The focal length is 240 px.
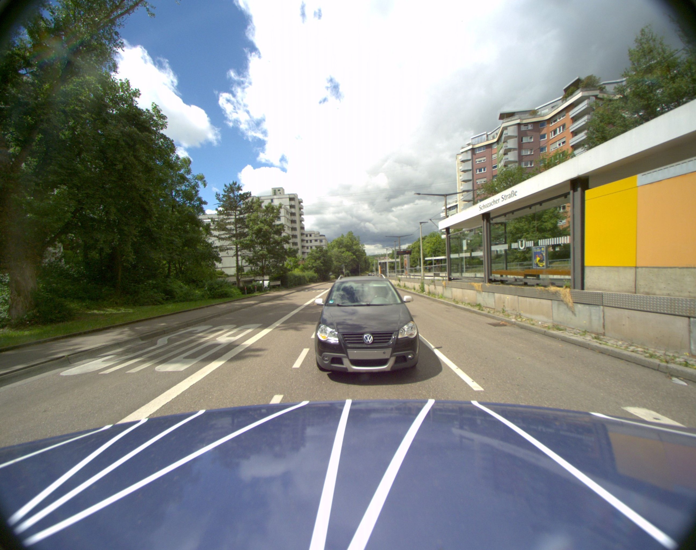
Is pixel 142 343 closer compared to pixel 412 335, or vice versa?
pixel 412 335

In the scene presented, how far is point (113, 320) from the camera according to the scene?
9337 millimetres

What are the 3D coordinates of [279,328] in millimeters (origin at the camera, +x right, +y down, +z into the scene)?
(-2272, 1646, 7931)

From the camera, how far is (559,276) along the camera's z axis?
19.3ft

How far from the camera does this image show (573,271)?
5395 mm

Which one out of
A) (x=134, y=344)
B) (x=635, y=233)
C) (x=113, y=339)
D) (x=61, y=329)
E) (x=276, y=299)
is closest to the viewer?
(x=635, y=233)

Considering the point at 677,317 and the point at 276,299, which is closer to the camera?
the point at 677,317

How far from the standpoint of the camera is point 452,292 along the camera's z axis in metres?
11.8

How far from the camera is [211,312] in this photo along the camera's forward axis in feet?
37.3

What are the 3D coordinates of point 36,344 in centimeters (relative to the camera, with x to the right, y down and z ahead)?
(-749, 161, 586)

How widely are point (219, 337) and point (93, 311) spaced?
954cm

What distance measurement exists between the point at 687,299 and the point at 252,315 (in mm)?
11903

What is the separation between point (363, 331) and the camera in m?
3.55

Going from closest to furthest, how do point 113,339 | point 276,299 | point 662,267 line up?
point 662,267 → point 113,339 → point 276,299

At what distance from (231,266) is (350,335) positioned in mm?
65963

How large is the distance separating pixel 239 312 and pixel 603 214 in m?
12.7

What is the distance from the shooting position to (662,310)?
12.5ft

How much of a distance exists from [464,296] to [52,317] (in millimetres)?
15126

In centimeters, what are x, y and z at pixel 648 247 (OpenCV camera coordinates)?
(488, -49, 398)

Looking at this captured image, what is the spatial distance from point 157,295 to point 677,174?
22.9 metres

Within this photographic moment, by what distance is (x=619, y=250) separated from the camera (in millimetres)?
4436

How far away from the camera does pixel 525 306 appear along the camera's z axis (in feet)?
22.5

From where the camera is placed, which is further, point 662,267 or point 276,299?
point 276,299
